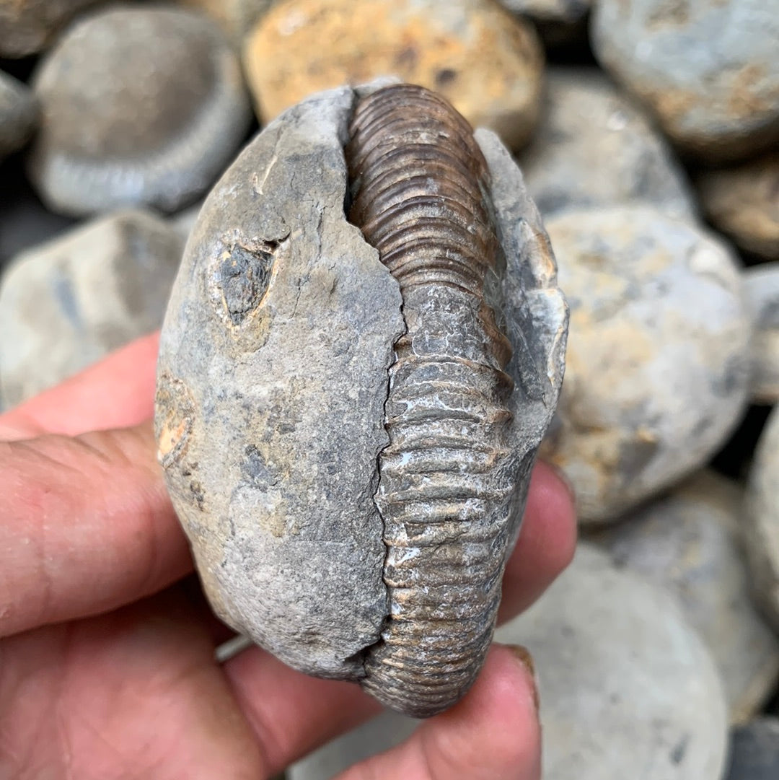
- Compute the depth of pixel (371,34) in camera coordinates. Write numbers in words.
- twenty-seven centimetres
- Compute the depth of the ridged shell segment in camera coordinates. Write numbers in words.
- fourteen centimetres
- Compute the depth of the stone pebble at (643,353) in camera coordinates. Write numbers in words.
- twenty-two centimetres
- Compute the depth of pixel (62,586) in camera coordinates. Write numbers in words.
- seventeen centimetres
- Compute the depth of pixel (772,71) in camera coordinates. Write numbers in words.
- twenty-four centimetres
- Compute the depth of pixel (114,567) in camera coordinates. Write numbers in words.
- eighteen centimetres
